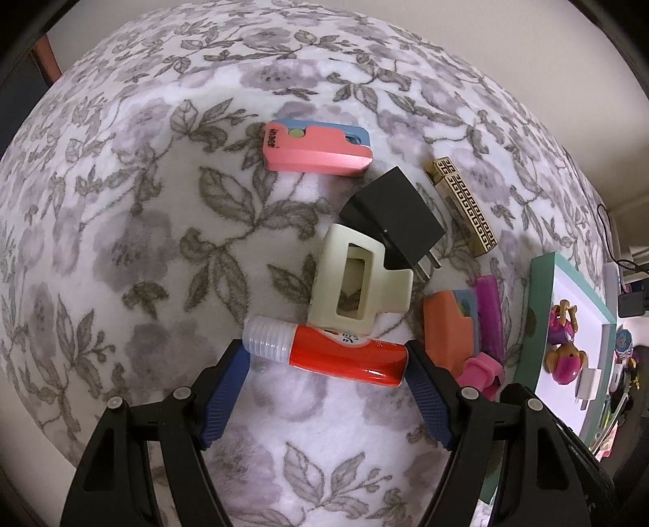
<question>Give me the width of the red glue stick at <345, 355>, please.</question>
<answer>roughly 2.0 cm</answer>
